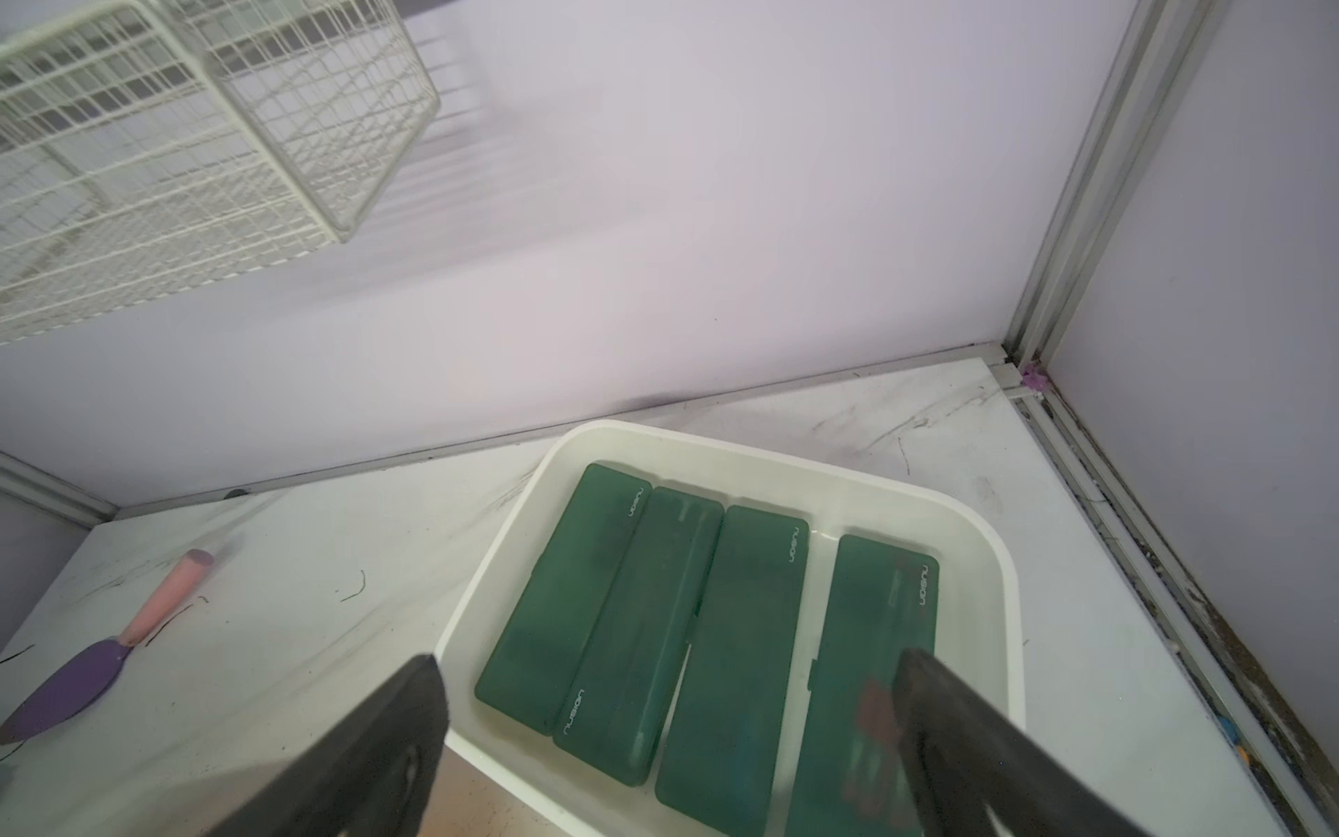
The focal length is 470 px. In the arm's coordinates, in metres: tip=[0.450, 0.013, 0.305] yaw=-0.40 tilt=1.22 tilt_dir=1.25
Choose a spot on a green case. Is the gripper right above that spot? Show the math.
Green case: pixel (713, 782)
Where the gripper would land: (757, 807)
Gap right in the picture ~ -0.025 m
Gap up in the picture ~ 0.011 m
Picture right, in the arm's axes = (cos(yaw), sin(yaw)) = (cos(-0.40), sin(-0.40)) = (0.921, -0.389)
Picture up, in the arm's axes = (-sin(yaw), cos(yaw)) = (0.389, 0.921)
Move = gap right * picture right + gap up * picture up = -0.025 * (0.921, -0.389) + 0.011 * (0.389, 0.921) = (-0.019, 0.020) m
Goal = tip + move = (0.450, 0.013) + (-0.019, 0.020) = (0.431, 0.033) m
Distance to move = sqrt((-0.019)**2 + 0.020**2) = 0.028 m
Lined up (within 0.02 m)? 0.028 >= 0.02, so no
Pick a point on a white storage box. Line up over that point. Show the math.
White storage box: pixel (844, 501)
Where the gripper would land: (757, 807)
Gap right in the picture ~ 0.090 m
Gap up in the picture ~ 0.168 m
Picture right, in the arm's axes = (cos(yaw), sin(yaw)) = (cos(-0.40), sin(-0.40)) = (0.921, -0.389)
Picture up, in the arm's axes = (-sin(yaw), cos(yaw)) = (0.389, 0.921)
Move = gap right * picture right + gap up * picture up = 0.090 * (0.921, -0.389) + 0.168 * (0.389, 0.921) = (0.148, 0.120) m
Goal = tip + move = (0.450, 0.013) + (0.148, 0.120) = (0.598, 0.133) m
Distance to move = sqrt(0.148**2 + 0.120**2) = 0.191 m
Lined up before the move (within 0.02 m)? 0.191 >= 0.02, so no
